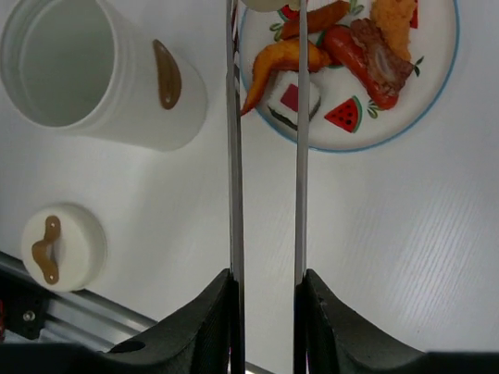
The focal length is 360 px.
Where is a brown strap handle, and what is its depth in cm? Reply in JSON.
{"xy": [49, 268], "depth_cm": 42.4}
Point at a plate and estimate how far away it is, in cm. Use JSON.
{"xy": [436, 37], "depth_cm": 33.1}
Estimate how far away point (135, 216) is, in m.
0.427
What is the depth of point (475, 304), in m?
0.355
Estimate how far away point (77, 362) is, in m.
0.034
